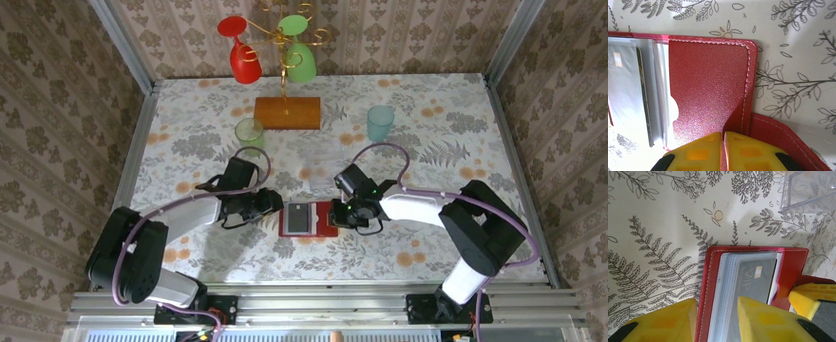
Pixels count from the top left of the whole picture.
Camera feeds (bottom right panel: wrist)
How far is the dark grey card at 755,276 from my fingertips?
(A) 54 mm (B) 107 mm (C) 211 mm (D) 416 mm
A
